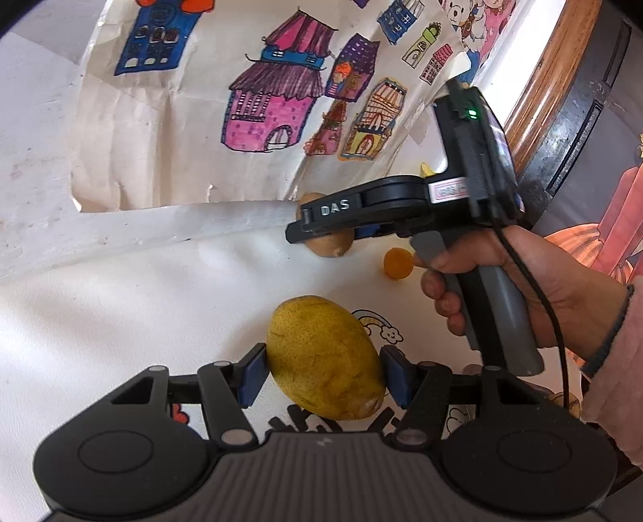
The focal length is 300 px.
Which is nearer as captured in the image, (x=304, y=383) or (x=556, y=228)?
(x=304, y=383)

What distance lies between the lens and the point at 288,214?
28.9cm

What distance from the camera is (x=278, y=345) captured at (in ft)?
0.426

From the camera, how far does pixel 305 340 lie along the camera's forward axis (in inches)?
4.92

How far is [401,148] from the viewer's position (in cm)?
38.1

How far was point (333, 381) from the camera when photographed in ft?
0.387

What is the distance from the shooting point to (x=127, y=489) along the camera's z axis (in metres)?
0.036

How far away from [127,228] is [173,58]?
11.2cm

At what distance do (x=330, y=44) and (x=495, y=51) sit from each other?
0.419 meters

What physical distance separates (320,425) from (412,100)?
0.346 meters

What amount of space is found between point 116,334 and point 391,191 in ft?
0.582

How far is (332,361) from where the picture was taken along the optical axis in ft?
0.394

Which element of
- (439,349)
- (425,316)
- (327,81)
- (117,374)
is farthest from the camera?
(425,316)

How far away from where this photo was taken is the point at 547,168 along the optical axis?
568 millimetres

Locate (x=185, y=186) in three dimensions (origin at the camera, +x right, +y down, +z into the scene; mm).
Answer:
(-88, -59, 168)

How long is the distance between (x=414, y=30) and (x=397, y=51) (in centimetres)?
3.3

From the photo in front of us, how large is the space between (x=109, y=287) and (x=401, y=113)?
0.337m

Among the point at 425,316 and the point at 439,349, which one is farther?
the point at 425,316

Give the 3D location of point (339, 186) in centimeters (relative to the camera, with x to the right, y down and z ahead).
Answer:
(1.6, -10.4, 32.1)

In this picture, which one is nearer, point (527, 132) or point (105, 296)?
point (105, 296)

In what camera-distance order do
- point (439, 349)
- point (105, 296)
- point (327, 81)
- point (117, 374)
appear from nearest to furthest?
point (117, 374), point (105, 296), point (327, 81), point (439, 349)

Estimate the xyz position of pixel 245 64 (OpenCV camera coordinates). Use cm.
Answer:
(-4.9, -13.3, 14.4)

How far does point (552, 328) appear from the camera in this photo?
0.485ft
